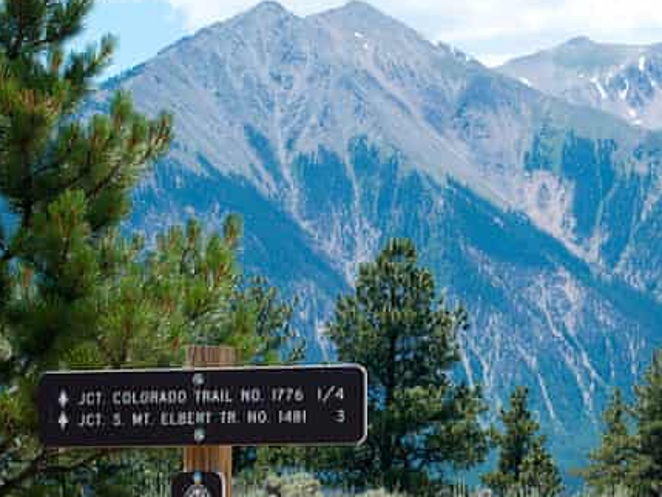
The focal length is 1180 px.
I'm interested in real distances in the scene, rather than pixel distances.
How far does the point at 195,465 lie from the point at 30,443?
2.50 metres

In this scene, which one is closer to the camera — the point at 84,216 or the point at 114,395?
the point at 114,395

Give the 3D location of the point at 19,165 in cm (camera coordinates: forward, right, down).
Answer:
(836, -217, -58)

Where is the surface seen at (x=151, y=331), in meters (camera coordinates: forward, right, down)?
(7.41, -1.11, 0.51)

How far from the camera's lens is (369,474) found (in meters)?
24.9

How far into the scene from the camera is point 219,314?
8.31 m

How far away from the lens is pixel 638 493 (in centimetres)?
3835

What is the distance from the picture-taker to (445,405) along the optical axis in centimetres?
2553

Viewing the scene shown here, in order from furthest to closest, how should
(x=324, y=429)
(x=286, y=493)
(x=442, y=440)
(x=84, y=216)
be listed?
(x=442, y=440), (x=286, y=493), (x=84, y=216), (x=324, y=429)

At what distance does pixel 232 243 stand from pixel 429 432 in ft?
57.2

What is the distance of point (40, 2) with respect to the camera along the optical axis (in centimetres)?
886

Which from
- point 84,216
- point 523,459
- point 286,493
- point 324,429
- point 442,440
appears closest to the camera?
point 324,429

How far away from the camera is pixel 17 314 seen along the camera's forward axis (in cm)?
770

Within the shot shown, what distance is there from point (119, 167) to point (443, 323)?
1837cm

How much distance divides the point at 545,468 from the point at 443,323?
49.3 feet

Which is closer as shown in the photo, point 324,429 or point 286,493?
point 324,429

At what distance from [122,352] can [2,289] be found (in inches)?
42.6

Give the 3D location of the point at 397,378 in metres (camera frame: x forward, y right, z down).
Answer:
(25.90, 1.46, 2.86)

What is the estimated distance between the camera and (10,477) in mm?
8560

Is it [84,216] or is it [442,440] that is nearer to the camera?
[84,216]

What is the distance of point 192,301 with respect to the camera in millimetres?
7956

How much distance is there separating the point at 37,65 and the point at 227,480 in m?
4.25

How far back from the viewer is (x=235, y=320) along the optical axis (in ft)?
27.4
